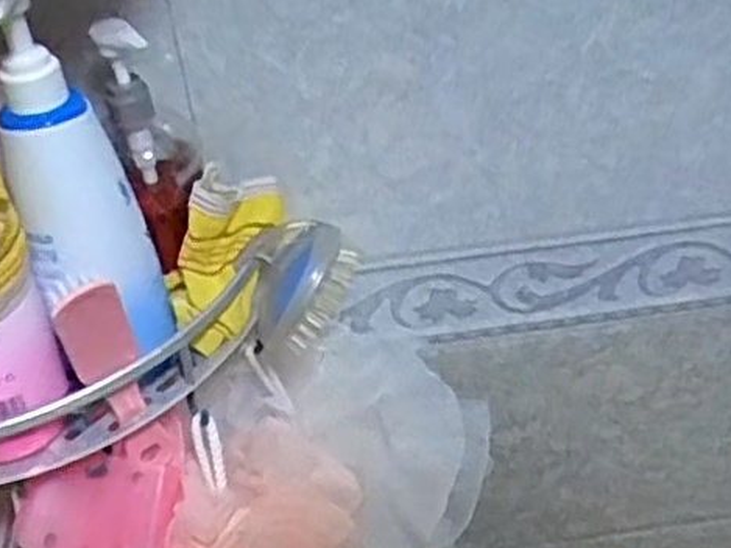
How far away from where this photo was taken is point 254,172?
0.617 meters

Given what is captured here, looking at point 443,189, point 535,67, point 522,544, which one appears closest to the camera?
point 535,67

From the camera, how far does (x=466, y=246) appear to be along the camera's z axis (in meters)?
0.661

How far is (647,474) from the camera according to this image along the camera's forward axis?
871 millimetres

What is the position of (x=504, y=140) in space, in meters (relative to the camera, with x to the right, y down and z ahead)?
(0.086, -0.082, 0.598)

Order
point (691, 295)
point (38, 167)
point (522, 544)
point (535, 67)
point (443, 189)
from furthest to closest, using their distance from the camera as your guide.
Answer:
point (522, 544)
point (691, 295)
point (443, 189)
point (535, 67)
point (38, 167)

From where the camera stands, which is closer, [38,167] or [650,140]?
[38,167]

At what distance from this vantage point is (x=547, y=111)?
1.903 feet

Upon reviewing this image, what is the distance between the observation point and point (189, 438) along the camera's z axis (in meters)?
0.592

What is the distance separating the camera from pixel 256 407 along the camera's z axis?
610 millimetres

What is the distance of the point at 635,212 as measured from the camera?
643 mm

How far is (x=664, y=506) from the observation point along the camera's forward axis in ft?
2.970

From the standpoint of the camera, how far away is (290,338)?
57.5 centimetres

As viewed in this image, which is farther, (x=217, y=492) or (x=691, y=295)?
(x=691, y=295)

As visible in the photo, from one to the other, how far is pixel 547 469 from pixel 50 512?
45.5 cm

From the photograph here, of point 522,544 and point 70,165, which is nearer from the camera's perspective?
point 70,165

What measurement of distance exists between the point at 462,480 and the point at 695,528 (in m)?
0.403

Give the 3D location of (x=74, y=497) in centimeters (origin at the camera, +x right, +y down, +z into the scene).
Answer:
(-16.7, 12.8, 55.6)

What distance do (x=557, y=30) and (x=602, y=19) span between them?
25 mm

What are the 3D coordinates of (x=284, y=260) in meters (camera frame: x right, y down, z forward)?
(-0.048, -0.008, 0.575)

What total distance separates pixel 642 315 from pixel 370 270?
21.0 cm

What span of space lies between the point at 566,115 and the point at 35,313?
1.065 feet

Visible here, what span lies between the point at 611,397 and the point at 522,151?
27.8 cm
